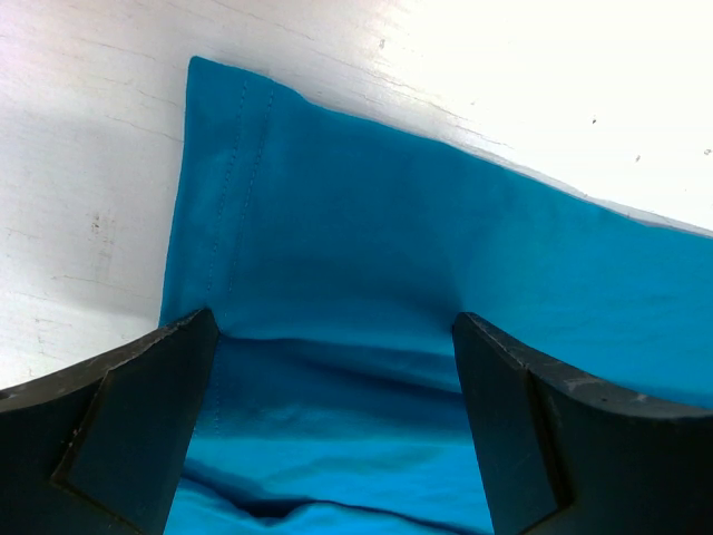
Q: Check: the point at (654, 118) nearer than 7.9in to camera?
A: Yes.
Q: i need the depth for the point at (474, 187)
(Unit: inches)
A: 5.1in.
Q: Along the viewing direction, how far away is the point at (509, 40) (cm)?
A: 11.1cm.
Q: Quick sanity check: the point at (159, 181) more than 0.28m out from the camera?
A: No.
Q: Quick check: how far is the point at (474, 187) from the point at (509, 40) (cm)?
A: 3.9cm.
